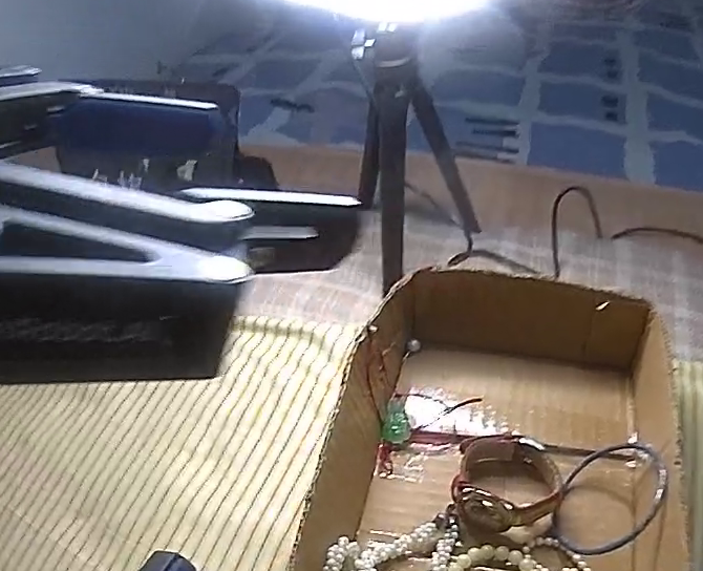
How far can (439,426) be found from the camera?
388 millimetres

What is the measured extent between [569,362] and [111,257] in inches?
14.85

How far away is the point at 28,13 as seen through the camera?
0.726 m

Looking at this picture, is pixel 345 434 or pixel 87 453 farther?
pixel 87 453

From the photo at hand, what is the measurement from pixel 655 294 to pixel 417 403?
0.223 m

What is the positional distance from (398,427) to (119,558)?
189 mm

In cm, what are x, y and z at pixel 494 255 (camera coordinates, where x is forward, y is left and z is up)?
(52.3, -11.7, 2.6)

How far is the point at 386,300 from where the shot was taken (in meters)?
0.394

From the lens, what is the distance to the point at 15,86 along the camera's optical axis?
16.0cm

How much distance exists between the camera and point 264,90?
0.880 m

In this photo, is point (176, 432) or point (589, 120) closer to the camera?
point (176, 432)

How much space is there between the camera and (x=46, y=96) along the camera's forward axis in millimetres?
164

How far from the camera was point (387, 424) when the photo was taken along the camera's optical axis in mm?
387

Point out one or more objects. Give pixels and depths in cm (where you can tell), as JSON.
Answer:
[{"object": "brown-strap watch", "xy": [505, 485]}, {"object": "thin metal bangle", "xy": [620, 495]}, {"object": "shallow cardboard box", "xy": [505, 317], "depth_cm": 41.8}]

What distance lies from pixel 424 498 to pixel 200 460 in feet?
0.480

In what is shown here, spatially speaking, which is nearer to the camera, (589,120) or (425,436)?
(425,436)

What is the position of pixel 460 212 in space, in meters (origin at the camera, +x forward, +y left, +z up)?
(0.557, -0.093, 0.064)

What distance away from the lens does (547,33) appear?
1028mm
